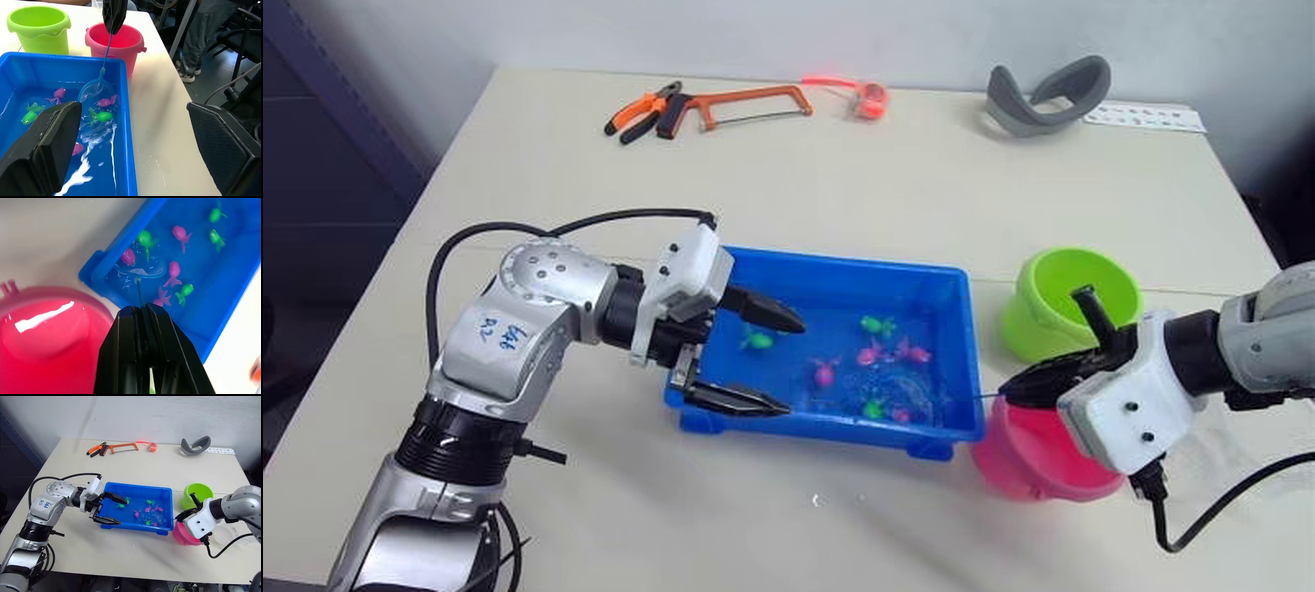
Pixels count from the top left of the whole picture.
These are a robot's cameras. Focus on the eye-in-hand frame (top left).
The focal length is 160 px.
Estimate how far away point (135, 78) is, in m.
0.354
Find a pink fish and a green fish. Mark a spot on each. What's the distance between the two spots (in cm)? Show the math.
Pink fish: at (106, 102), depth ≈ 24.7 cm
Green fish: at (102, 116), depth ≈ 23.2 cm
Difference in the image plane ≈ 2.1 cm
Depth difference = 24.7 - 23.2 = 1.5 cm
Straight-line distance = √(difference in the image plane² + depth difference²) = √(2.1² + 1.5²) = 2.6 cm
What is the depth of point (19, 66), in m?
0.243
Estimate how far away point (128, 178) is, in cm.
13.9
